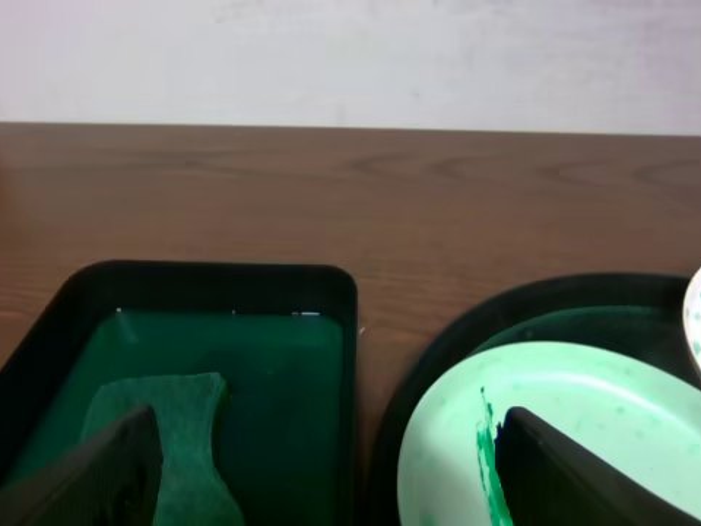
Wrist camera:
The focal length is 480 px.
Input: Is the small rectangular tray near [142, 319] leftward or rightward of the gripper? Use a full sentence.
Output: To reach the small rectangular tray near [142, 319], the hand has to go left.
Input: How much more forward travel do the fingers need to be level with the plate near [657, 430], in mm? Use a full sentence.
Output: Ignoring sideways offset, the plate near [657, 430] is ahead of the fingertips along the tool axis by 113 millimetres.
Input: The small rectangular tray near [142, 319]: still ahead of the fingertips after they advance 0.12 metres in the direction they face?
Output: yes
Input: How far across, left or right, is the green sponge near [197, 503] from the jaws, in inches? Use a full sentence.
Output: Taken left-right from the claw, the green sponge near [197, 503] is located 2.2 inches left.
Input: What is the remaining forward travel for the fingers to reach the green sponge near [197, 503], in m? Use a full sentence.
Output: The forward distance from the fingertips along the gripper's axis to the green sponge near [197, 503] is 0.069 metres.
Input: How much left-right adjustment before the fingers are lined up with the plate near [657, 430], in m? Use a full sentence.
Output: In the left-right direction, the plate near [657, 430] is displaced from the claw by 0.174 metres right.
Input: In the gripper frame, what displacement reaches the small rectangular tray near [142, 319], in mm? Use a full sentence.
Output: The fingertips will meet the small rectangular tray near [142, 319] after a gripper-frame move of 130 millimetres left, 109 millimetres down and 209 millimetres forward.
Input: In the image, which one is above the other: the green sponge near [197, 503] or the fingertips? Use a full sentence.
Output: The fingertips appear above the green sponge near [197, 503] in the image.
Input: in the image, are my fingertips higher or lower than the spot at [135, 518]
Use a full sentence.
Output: In the image, the fingertips appear higher than the spot at [135, 518].
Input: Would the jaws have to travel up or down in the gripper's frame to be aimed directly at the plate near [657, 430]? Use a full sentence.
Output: To aim directly at the plate near [657, 430], the end effector must shift, in its own frame, down.
